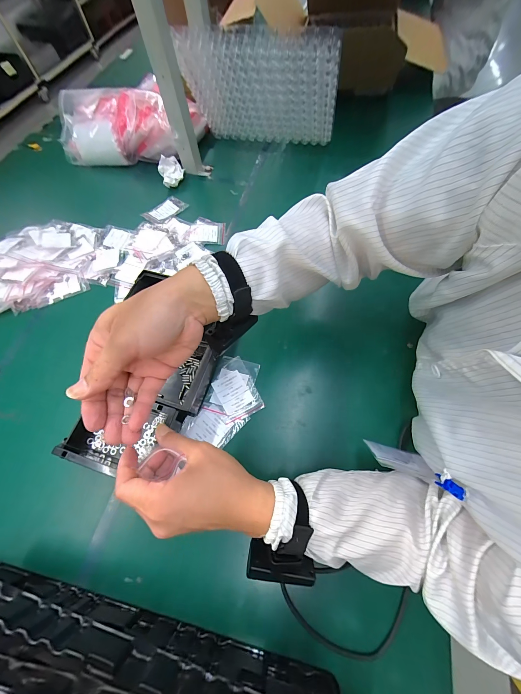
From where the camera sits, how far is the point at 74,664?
223 mm

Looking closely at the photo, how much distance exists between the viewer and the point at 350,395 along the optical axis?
0.416 metres

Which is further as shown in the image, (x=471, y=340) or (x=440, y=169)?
(x=471, y=340)

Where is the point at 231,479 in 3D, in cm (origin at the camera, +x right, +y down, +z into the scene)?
(-2.9, 13.1, 25.3)

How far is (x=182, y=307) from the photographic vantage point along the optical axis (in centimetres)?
23.6

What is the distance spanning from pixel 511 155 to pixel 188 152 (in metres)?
0.687

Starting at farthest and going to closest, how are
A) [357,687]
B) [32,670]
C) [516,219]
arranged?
[357,687]
[32,670]
[516,219]

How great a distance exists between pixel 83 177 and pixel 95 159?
2.63 inches

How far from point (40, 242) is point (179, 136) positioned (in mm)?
395

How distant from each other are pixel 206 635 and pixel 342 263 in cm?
47.3

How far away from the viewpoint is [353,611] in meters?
0.304

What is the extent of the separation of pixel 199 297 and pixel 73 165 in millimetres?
784

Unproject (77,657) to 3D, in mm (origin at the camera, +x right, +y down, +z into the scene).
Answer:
(-161, 272, 226)

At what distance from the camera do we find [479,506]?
0.216 m

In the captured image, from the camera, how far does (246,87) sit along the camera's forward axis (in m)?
0.553

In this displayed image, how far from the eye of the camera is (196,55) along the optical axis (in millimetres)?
535

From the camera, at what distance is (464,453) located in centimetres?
23.0

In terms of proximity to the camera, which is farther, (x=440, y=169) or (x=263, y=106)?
(x=263, y=106)

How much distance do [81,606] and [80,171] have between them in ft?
3.025

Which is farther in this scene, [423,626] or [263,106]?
[263,106]

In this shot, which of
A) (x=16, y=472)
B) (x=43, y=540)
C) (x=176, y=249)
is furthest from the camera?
(x=176, y=249)

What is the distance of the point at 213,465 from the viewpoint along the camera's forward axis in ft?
0.844

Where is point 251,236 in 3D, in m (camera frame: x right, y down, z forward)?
(-0.009, -0.119, 0.278)
